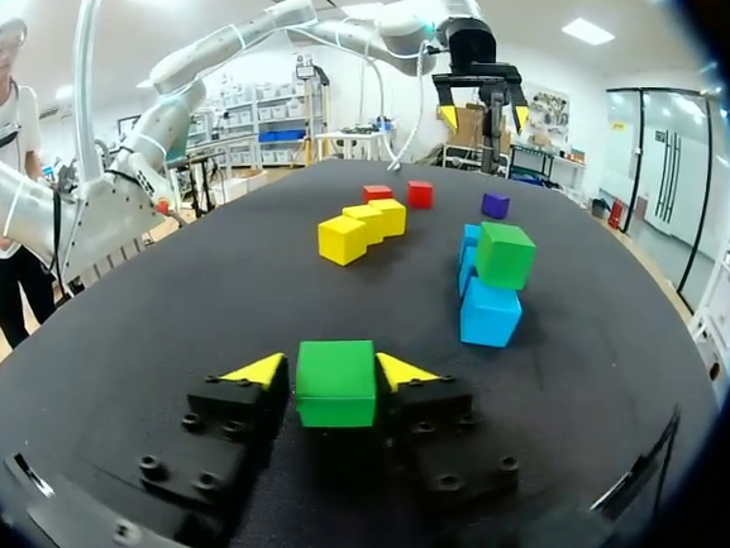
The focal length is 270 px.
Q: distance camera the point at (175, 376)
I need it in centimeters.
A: 11.4 cm
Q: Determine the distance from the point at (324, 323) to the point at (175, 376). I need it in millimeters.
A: 98 mm
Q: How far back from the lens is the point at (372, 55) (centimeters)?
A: 46.4 cm
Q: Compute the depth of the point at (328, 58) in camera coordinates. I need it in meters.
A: 3.365 m
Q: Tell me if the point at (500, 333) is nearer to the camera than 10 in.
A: Yes
